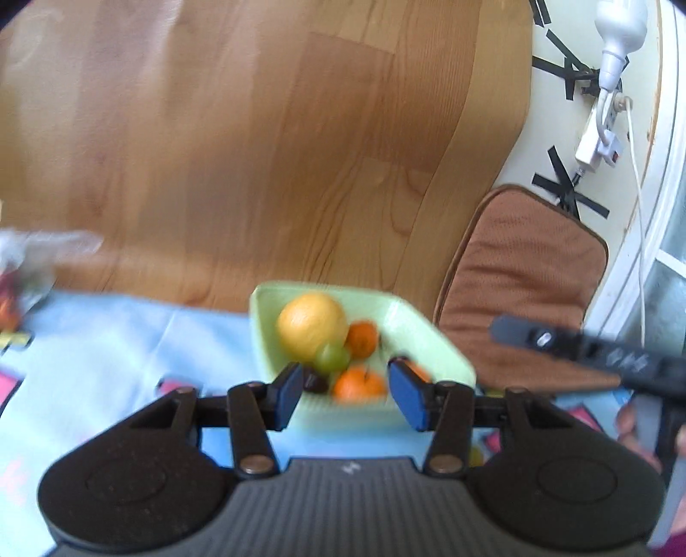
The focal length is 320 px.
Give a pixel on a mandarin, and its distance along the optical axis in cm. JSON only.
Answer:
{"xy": [359, 382], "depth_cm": 23.1}

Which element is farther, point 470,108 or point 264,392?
point 470,108

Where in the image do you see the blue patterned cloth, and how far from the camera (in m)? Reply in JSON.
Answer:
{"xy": [115, 343], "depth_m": 0.225}

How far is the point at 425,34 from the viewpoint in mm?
248

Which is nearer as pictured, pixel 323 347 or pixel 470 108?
pixel 323 347

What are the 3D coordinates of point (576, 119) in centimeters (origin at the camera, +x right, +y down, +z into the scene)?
(34.3, -26.6, 34.0)

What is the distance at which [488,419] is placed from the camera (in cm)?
9.1

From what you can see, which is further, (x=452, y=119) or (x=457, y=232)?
(x=457, y=232)

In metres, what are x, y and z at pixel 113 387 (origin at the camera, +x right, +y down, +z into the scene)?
(-0.180, 0.071, 0.186)

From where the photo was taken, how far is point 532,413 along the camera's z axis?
7.9 cm

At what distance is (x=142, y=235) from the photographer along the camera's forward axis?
31.3 cm

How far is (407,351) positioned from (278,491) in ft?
0.931

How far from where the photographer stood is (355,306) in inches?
13.61

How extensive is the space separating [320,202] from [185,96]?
19.1cm

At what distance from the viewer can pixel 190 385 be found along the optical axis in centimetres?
22.0

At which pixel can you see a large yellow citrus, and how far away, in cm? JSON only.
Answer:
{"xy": [311, 325], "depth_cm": 25.3}

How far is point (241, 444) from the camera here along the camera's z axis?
0.215ft

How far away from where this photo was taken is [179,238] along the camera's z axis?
0.327m

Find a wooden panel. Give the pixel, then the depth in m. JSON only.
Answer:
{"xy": [257, 150], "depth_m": 0.293}

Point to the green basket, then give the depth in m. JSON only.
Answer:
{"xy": [422, 338], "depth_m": 0.314}

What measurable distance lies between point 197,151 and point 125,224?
0.414ft

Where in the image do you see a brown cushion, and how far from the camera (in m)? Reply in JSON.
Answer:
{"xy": [527, 282], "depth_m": 0.435}

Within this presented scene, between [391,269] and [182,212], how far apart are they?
0.264 metres
